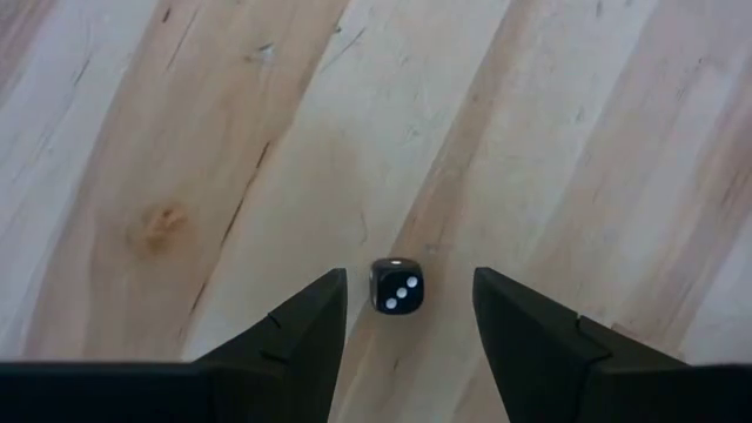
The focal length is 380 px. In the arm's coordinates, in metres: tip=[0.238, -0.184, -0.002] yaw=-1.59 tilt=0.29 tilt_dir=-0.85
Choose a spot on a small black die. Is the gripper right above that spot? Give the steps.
Small black die: at (395, 272)
Spot straight below the gripper: (414, 280)
Error right in the picture ≈ -0.006 m
Error up in the picture ≈ 0.003 m
Picture right, in the arm's axes = (cos(yaw), sin(yaw)) = (cos(-1.59), sin(-1.59)) = (-0.019, -1.000)
Picture up, in the arm's axes = (-sin(yaw), cos(yaw)) = (1.000, -0.019)
Move = error right × picture right + error up × picture up = -0.006 × (-0.019, -1.000) + 0.003 × (1.000, -0.019) = (0.003, 0.006) m
Goal = tip + move = (0.238, -0.184) + (0.003, 0.006) = (0.241, -0.178) m
Length of the move = √(0.003² + 0.006²) = 0.007 m
Lined up (within 0.02 m)? 0.007 < 0.02, so yes
